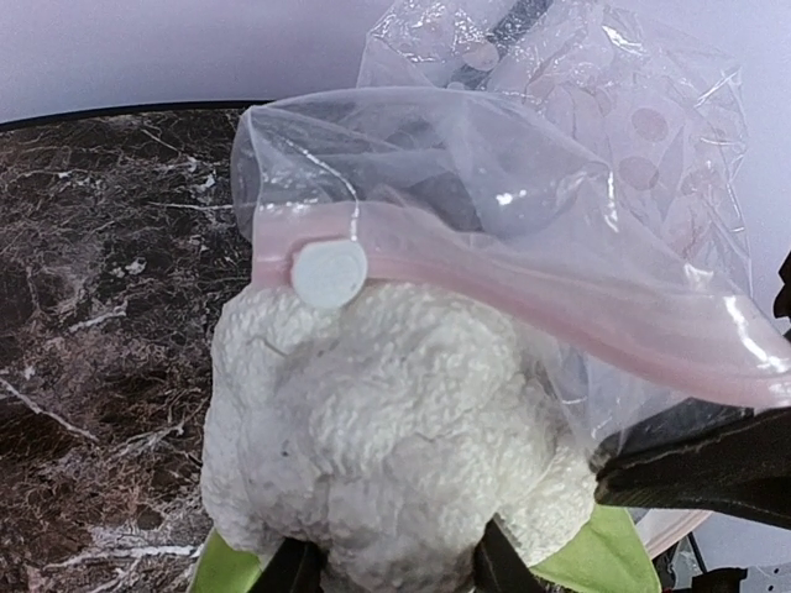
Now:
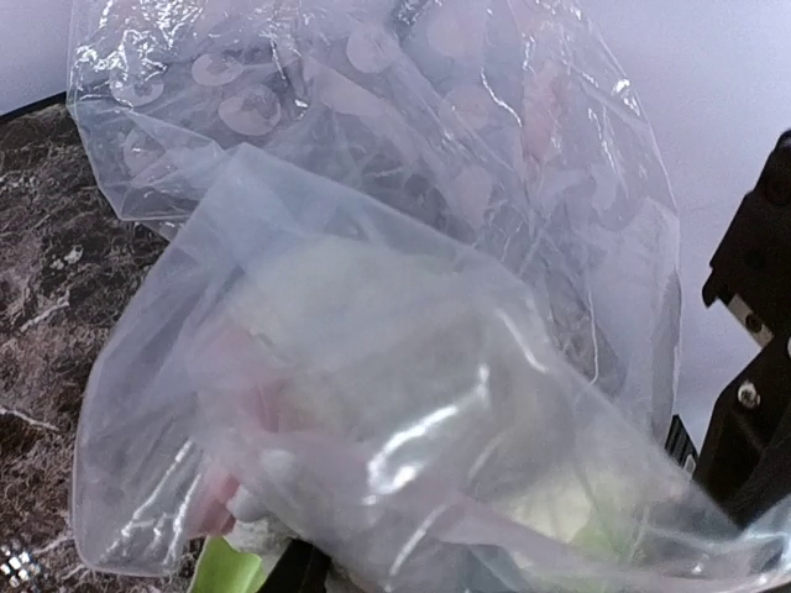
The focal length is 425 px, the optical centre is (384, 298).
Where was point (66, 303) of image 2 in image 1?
[122, 312]
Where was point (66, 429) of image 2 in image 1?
[107, 441]
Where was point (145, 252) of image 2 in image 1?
[209, 278]
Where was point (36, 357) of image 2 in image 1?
[83, 361]
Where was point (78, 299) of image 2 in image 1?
[136, 311]
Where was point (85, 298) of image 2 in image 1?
[144, 312]
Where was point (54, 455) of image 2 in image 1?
[90, 466]
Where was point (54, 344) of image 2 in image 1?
[106, 351]
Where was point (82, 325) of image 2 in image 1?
[137, 338]
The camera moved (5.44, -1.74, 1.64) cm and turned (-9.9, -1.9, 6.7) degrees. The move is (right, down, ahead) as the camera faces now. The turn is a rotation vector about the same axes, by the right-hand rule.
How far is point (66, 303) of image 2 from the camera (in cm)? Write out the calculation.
In image 1: (122, 312)
Lens distortion: too large to triangulate
Estimated depth ≈ 24.0 cm
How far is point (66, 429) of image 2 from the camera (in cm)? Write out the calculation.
In image 1: (107, 441)
Lens distortion: too large to triangulate
Estimated depth ≈ 21.2 cm
